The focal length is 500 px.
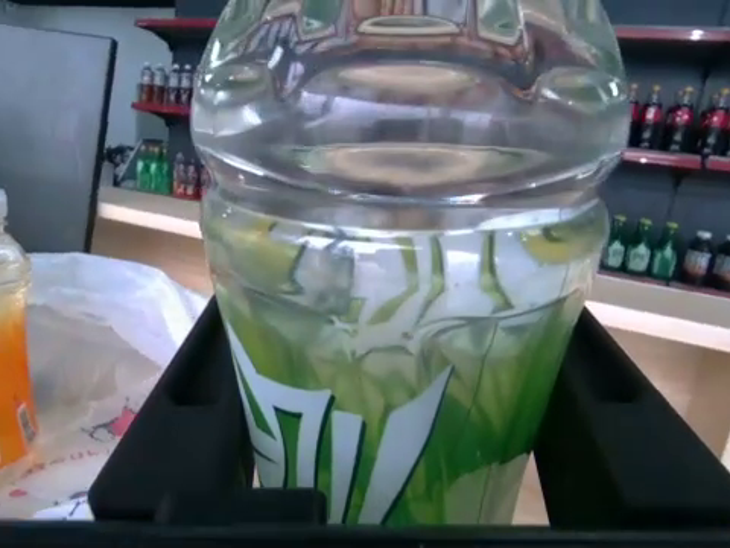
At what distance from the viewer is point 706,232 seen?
5.324 feet

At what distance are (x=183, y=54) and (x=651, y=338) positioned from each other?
2.155 meters

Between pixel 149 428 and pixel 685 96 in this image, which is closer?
pixel 149 428

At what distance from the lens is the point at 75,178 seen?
61.0cm

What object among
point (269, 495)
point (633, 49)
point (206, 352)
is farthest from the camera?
point (633, 49)

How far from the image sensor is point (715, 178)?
5.281 feet

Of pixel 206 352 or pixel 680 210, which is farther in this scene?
pixel 680 210

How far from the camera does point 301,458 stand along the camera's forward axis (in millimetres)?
83

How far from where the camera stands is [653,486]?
2.72 inches

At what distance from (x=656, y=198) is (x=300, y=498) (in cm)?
191.7

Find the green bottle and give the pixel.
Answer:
(397, 305)

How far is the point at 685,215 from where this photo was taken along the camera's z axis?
166.7cm

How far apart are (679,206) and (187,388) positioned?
6.295 feet

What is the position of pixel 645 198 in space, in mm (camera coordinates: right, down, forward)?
(941, -253, 1701)

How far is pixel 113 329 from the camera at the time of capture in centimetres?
47.3

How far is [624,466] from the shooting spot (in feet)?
0.236

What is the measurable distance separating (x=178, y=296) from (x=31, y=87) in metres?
0.388

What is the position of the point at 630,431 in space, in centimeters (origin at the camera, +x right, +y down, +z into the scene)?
(4.1, 2.4, 7.8)
